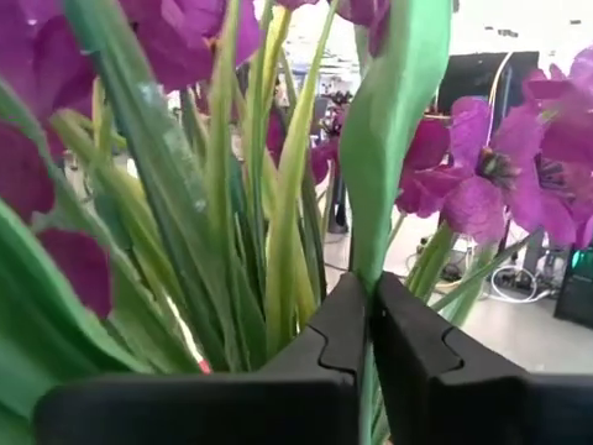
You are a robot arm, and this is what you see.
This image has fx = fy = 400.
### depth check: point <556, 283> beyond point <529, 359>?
yes

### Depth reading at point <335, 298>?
Its depth is about 0.3 ft.

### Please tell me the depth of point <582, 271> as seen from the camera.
The camera is 7.5 ft from point <582, 271>.

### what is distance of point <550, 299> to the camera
About 8.4 ft.

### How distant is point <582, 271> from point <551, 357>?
Close to 2.2 ft.

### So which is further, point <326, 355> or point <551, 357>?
It would be point <551, 357>.

